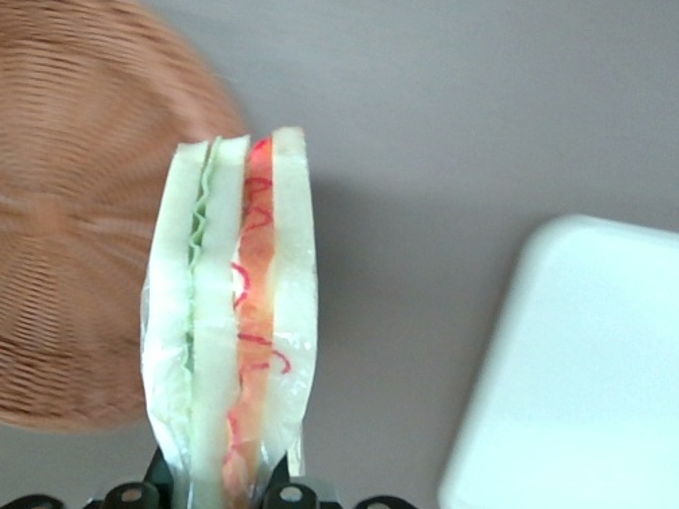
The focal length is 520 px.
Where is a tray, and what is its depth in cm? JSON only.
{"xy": [585, 397], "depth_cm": 39.0}
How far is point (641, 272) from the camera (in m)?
0.358
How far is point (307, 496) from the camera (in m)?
0.116
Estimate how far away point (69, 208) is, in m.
0.360
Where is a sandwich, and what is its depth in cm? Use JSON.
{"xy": [232, 357], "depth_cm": 12.8}
